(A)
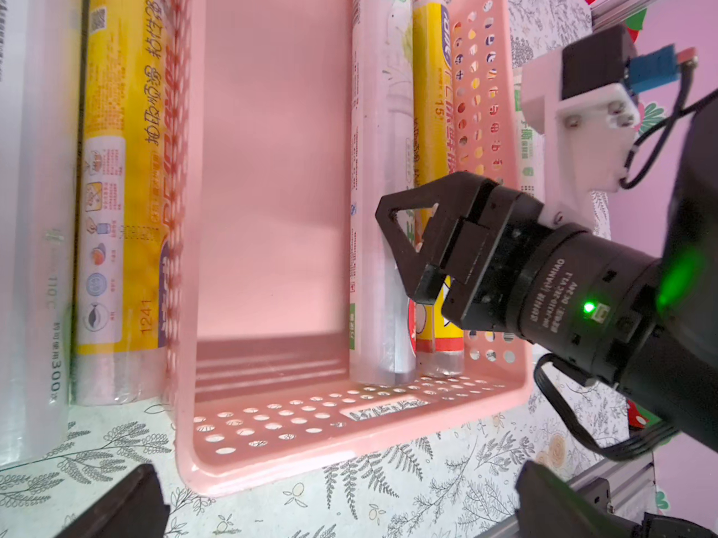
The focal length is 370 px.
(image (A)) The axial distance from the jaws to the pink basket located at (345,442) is six centimetres.
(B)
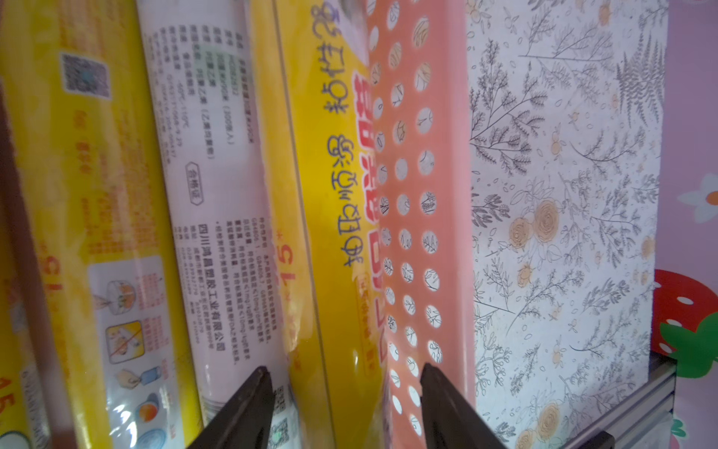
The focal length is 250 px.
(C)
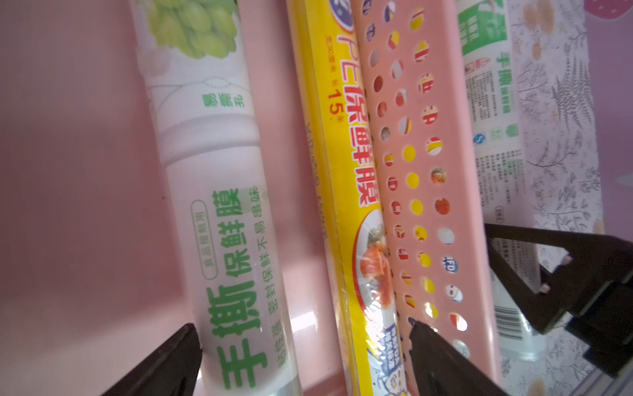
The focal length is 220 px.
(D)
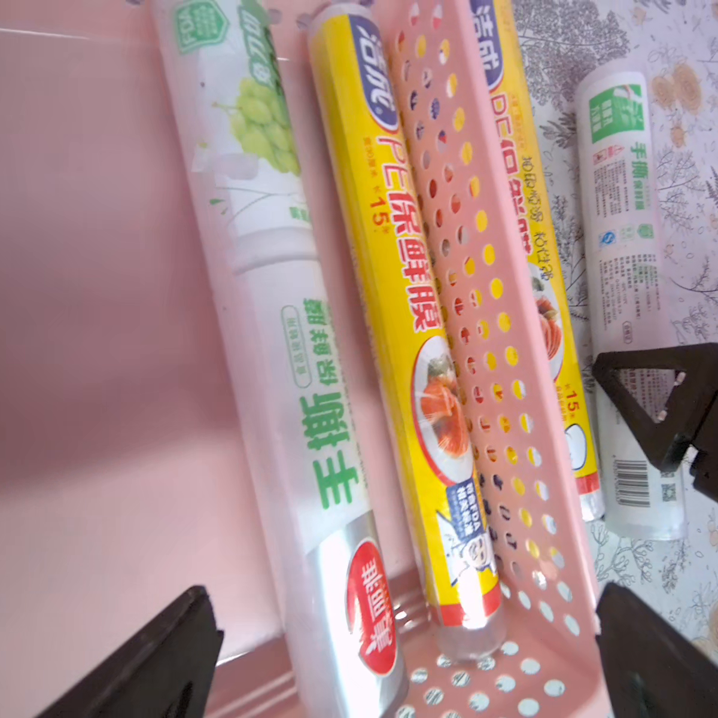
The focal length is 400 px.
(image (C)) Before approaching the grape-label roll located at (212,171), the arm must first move four centimetres left and six centimetres up.
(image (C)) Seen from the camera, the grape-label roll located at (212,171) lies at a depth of nine centimetres.
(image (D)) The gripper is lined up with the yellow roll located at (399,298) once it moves one centimetre left and three centimetres up.
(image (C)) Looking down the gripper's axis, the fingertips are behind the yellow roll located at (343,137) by seven centimetres.
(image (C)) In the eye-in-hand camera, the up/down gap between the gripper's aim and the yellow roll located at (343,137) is six centimetres up.
